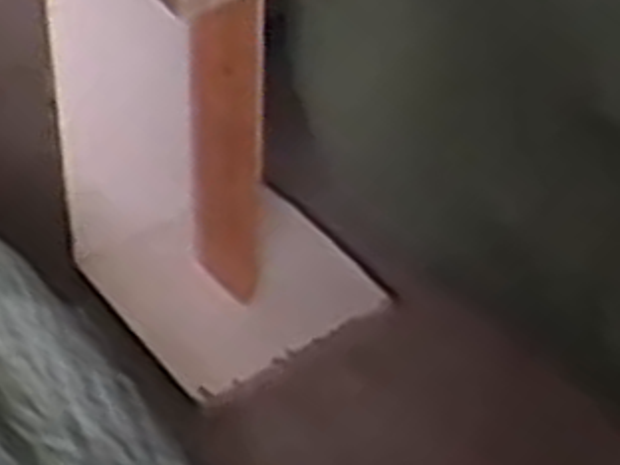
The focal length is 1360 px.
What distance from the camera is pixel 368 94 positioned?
1.152 meters

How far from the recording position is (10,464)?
92.0 centimetres

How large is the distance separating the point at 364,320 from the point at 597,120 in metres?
0.344

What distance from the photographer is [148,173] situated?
3.912 ft

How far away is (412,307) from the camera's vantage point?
4.066ft

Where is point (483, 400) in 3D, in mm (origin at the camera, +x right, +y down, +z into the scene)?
(141, 137, 1135)

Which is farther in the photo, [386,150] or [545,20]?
[386,150]

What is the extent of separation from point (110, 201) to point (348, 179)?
21.6cm

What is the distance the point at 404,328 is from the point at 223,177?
0.718 ft

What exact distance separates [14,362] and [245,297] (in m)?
0.290

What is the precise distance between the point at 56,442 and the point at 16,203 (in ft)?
2.169

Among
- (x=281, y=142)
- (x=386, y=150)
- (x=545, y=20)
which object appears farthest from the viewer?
(x=281, y=142)

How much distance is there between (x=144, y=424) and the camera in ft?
3.288

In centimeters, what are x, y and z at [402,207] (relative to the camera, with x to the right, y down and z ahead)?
(7.8, -2.1, 118.0)

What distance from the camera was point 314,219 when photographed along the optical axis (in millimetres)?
1330

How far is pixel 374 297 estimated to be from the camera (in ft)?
4.116

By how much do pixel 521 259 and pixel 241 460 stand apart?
0.907 ft

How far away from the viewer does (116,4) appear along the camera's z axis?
1074 millimetres

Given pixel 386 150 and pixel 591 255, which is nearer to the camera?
pixel 591 255

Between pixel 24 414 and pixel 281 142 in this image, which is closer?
pixel 24 414

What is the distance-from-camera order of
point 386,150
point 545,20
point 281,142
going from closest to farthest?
point 545,20, point 386,150, point 281,142

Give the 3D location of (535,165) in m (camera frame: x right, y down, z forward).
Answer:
(0.163, -0.049, 1.007)

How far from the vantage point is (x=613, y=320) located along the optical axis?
3.403 feet
